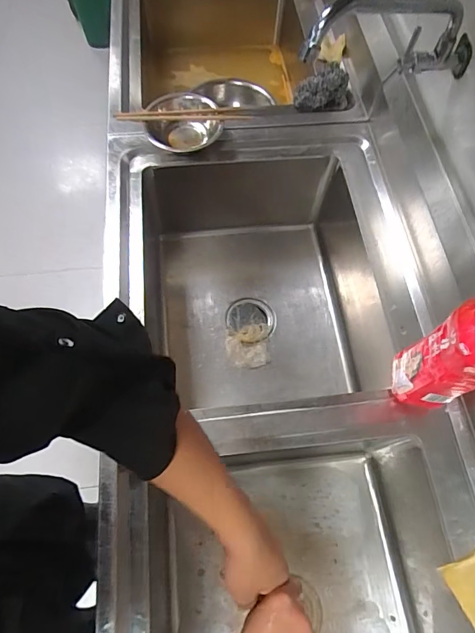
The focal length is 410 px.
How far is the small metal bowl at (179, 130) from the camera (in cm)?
81.6
